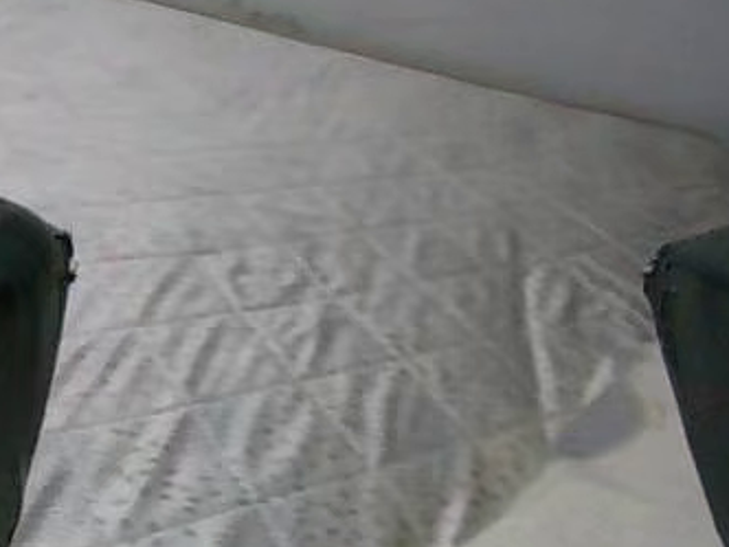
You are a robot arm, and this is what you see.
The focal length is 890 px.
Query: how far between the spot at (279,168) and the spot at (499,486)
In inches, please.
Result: 17.7 in.
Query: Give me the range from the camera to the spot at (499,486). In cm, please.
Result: 64.0 cm.
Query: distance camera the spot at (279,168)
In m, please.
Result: 0.958 m.
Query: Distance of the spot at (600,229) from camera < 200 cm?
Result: Yep.
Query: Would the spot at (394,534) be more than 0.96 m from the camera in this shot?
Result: Nope.
